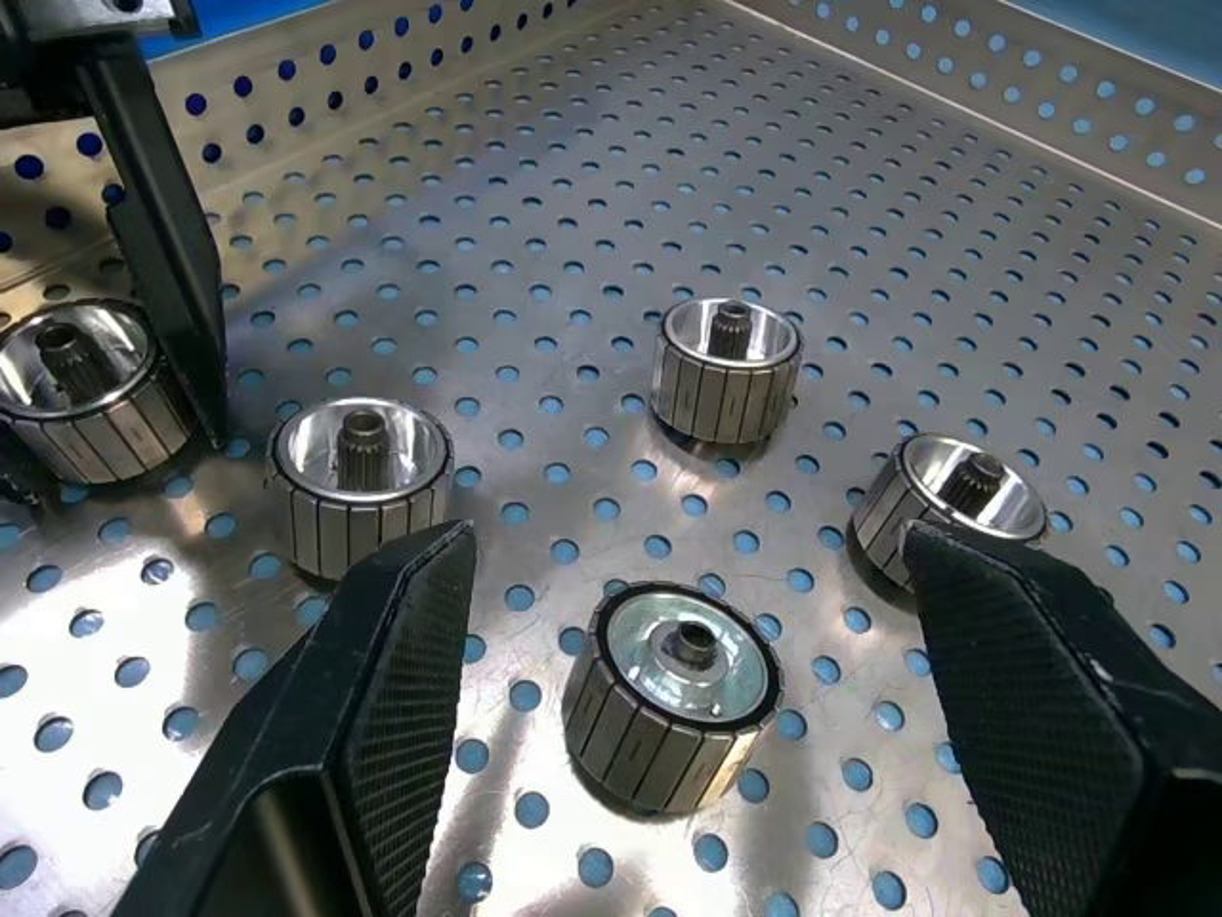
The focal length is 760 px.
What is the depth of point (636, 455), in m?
0.192
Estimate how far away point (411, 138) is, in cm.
26.2
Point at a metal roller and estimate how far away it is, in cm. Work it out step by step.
Position in the image: (673, 692)
Opposite edges: (608, 791), (720, 602)
Size in pixels = √((720 − 608)² + (791 − 602)²) = 220 px
True size ≈ 3.9 cm
Depth = focal length × true size / size in pixels = 760 × 3.9 / 220 = 13.5 cm
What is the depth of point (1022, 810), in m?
0.073
